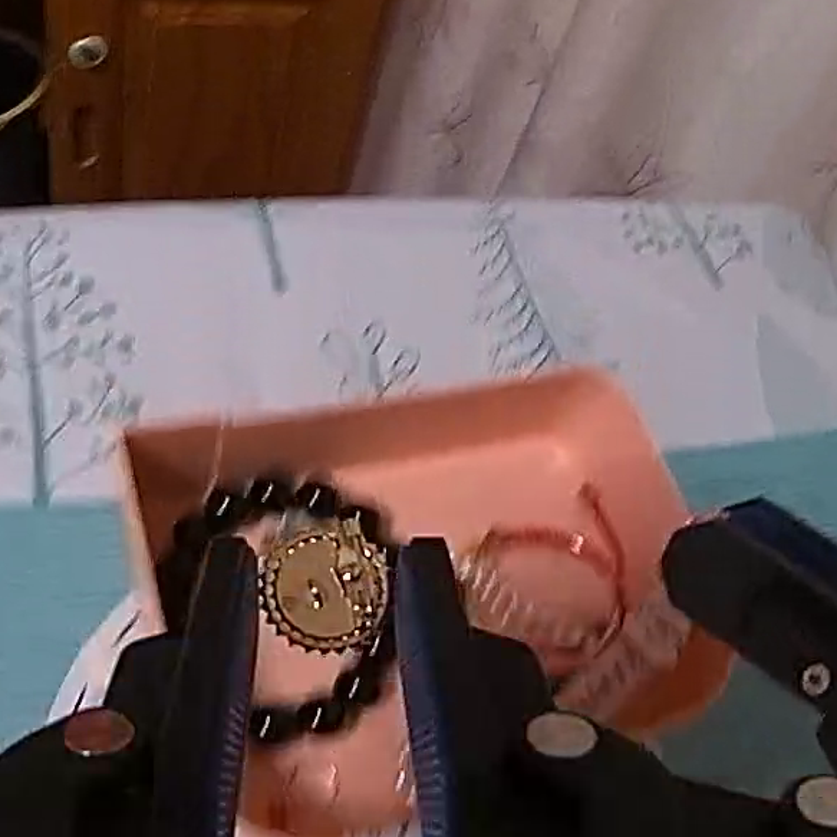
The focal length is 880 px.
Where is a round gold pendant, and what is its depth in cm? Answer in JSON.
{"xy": [320, 574], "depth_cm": 28.0}
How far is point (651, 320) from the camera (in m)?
0.39
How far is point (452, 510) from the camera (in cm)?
31.2
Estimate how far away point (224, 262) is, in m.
0.37
